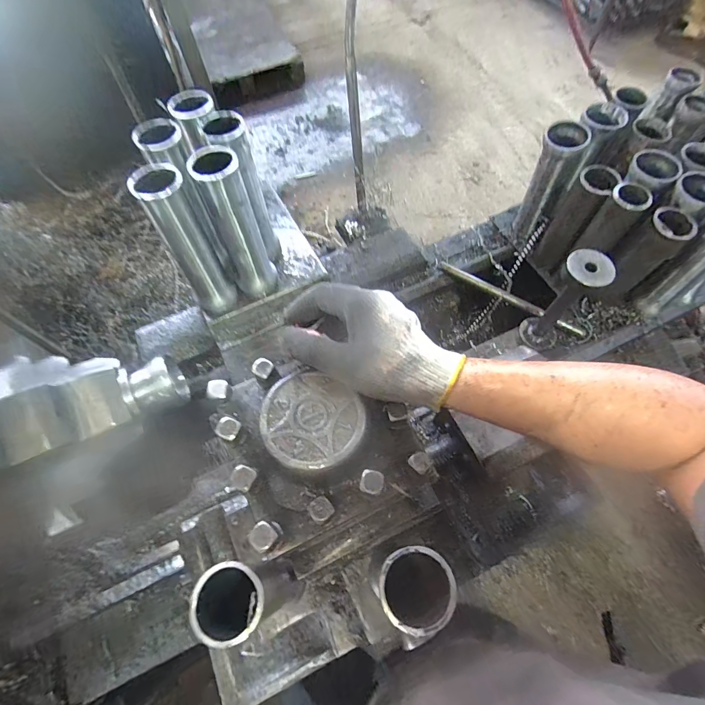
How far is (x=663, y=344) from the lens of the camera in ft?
2.11

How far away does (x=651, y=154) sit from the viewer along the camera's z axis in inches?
20.09

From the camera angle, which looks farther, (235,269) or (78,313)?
(78,313)

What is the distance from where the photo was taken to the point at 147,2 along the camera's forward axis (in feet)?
4.97

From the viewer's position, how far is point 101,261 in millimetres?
1494

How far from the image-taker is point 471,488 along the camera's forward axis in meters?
0.47

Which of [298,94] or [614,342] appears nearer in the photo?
[614,342]

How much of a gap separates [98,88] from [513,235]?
2177mm

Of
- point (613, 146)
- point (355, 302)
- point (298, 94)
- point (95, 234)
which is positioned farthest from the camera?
point (298, 94)

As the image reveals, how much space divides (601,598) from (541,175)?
4.082 feet

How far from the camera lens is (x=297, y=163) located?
2024 mm

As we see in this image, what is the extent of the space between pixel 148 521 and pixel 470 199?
1.83m

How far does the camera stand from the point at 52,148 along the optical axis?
189.4 centimetres

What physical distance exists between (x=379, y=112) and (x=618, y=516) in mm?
2215

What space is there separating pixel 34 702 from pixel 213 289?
54.4 centimetres

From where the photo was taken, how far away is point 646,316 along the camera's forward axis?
58.7 centimetres

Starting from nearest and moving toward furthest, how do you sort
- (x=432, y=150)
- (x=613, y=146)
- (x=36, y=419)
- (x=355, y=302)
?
(x=355, y=302), (x=36, y=419), (x=613, y=146), (x=432, y=150)

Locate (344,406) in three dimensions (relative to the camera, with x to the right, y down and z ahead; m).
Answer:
(-0.006, 0.042, 0.304)

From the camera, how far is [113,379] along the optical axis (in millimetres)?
382

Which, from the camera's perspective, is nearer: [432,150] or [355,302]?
[355,302]

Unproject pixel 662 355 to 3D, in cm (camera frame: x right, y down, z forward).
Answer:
(51.6, 0.5, 64.5)

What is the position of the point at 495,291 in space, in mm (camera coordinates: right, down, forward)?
(230, -99, 623)

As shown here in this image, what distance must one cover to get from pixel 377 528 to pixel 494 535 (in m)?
0.16
